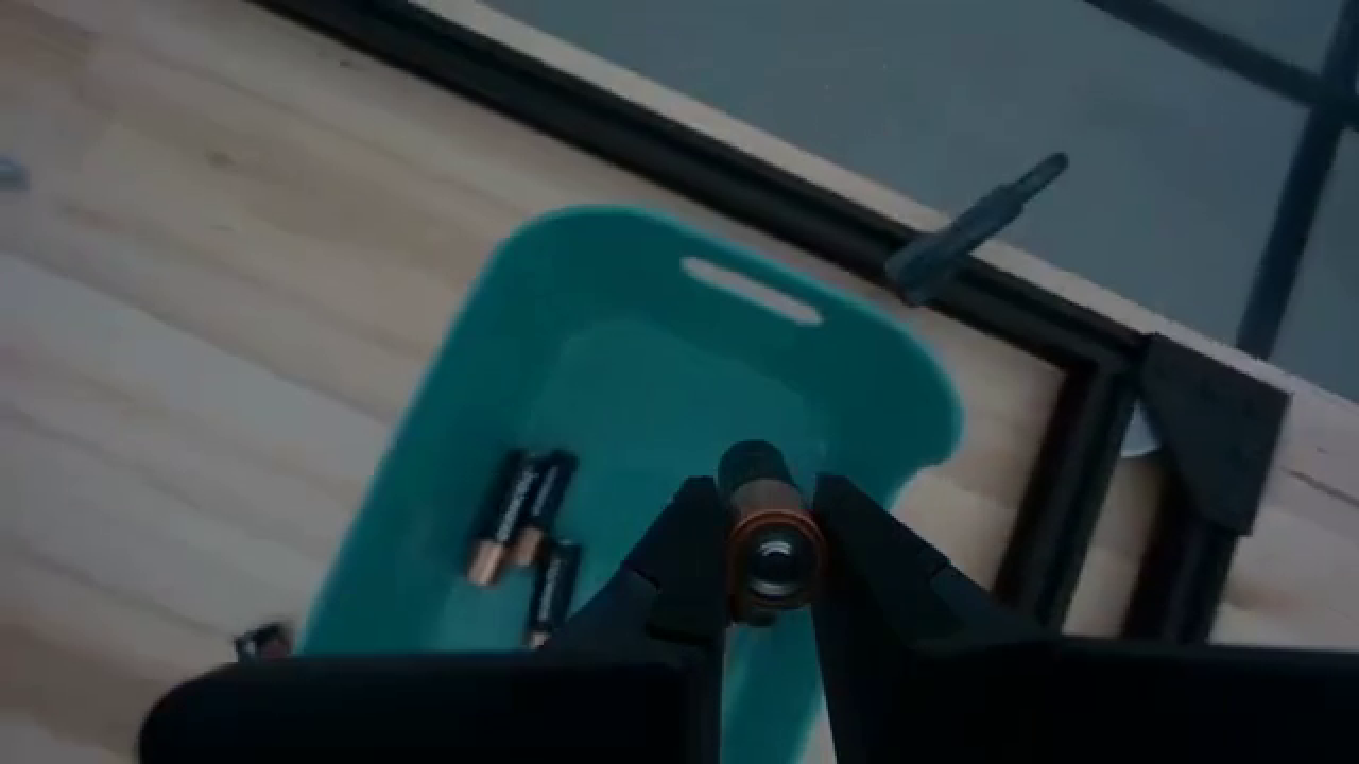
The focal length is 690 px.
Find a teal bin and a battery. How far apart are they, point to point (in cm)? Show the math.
Teal bin: at (648, 349), depth ≈ 27.0 cm
Battery: at (559, 467), depth ≈ 25.2 cm
Offset across the image ≈ 5.4 cm
Depth offset = 27.0 − 25.2 = 1.8 cm
Straight-line distance = √(offset across the image² + depth offset²) = √(5.4² + 1.8²) = 5.7 cm
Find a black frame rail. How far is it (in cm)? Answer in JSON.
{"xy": [1120, 363], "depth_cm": 27.2}
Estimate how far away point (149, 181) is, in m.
0.267
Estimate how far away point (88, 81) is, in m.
0.270
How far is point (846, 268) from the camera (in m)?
0.282
